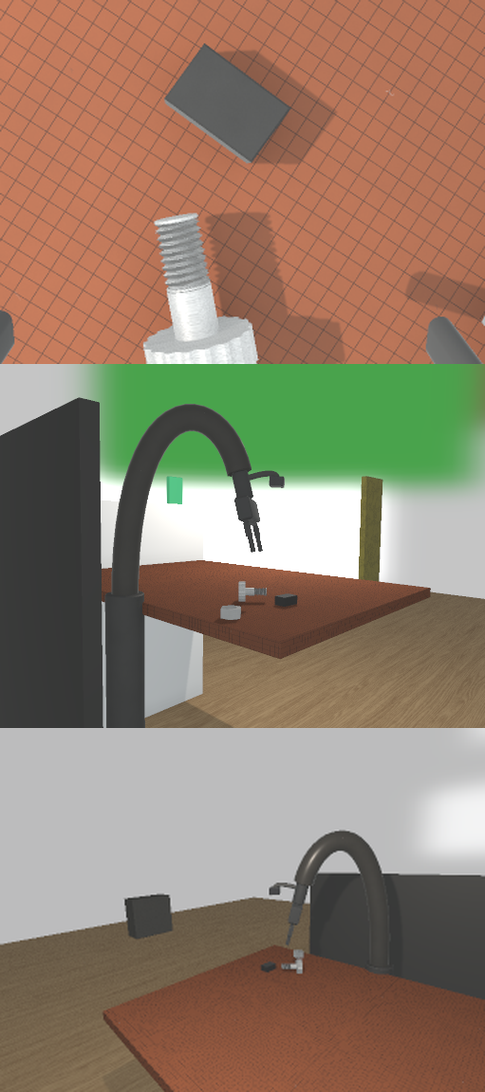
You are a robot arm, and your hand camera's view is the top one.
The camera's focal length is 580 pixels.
The block seen at (x=226, y=104) has a depth from the camera of 25.4 cm.
Relative to the camera, pixel (x=462, y=76) sits at a depth of 28.6 cm.
The bolt seen at (x=195, y=320) is at a depth of 24.2 cm.
The vector from the block seen at (x=226, y=104) to the bolt seen at (x=195, y=320) has a length of 9.3 cm.
